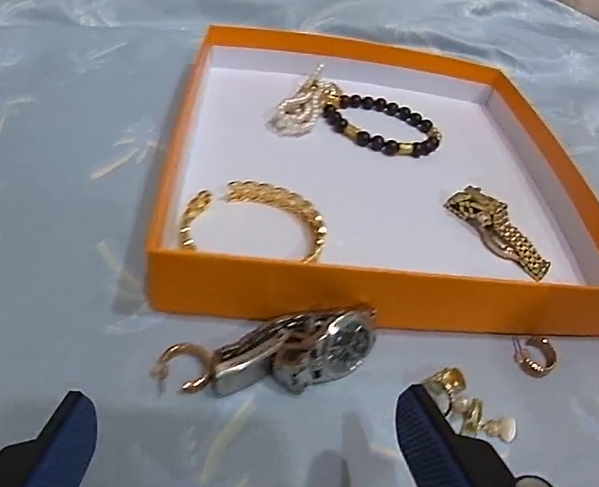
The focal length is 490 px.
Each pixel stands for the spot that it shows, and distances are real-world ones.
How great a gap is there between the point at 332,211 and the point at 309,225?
1.7cm

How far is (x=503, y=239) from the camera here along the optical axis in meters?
0.220

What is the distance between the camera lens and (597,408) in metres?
0.166

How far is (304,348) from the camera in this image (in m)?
0.152

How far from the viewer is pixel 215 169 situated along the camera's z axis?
0.229 metres

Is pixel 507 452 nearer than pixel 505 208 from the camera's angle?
Yes

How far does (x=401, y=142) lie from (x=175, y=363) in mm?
176

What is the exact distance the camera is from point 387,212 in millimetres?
229

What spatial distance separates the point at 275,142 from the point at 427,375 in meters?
0.146

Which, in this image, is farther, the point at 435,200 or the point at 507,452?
the point at 435,200

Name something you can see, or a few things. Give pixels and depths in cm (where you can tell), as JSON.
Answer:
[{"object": "orange box", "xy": [387, 302], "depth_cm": 16.8}, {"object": "silver watch", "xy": [308, 354], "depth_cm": 15.1}, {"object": "gold hoop earring", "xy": [182, 366]}]

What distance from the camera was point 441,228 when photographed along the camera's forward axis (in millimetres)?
227

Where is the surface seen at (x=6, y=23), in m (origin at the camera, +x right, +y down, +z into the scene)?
(-0.240, -0.191, 0.329)

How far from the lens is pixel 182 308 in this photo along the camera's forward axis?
0.543ft

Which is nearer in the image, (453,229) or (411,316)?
(411,316)

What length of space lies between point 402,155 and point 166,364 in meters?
0.177

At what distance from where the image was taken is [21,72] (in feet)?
0.922

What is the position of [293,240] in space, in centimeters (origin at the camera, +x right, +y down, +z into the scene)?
(-0.3, -0.1, 20.3)
